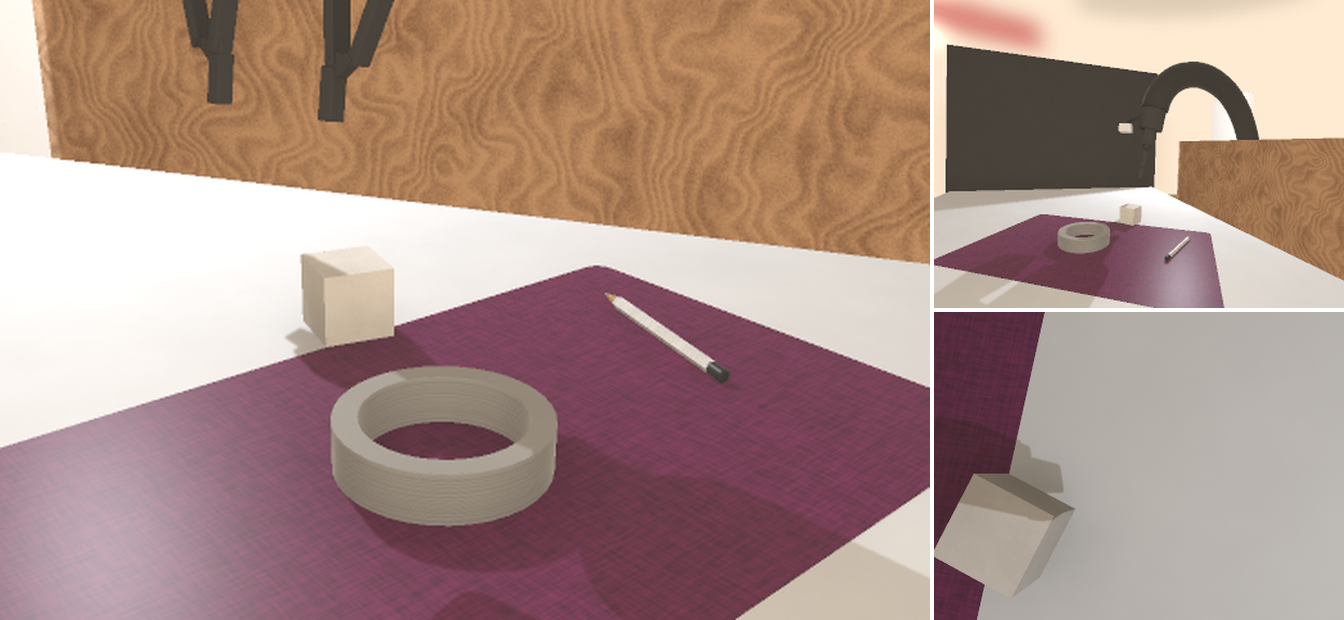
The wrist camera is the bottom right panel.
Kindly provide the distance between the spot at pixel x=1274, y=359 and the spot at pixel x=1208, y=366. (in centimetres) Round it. 3 cm
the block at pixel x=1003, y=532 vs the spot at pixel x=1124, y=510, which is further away the spot at pixel x=1124, y=510
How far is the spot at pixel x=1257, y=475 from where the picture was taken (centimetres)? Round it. 22 cm
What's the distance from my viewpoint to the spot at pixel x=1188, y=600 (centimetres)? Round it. 22 cm
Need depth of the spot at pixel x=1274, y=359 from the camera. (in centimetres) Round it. 22 cm
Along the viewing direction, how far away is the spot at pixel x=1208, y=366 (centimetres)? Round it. 23 cm
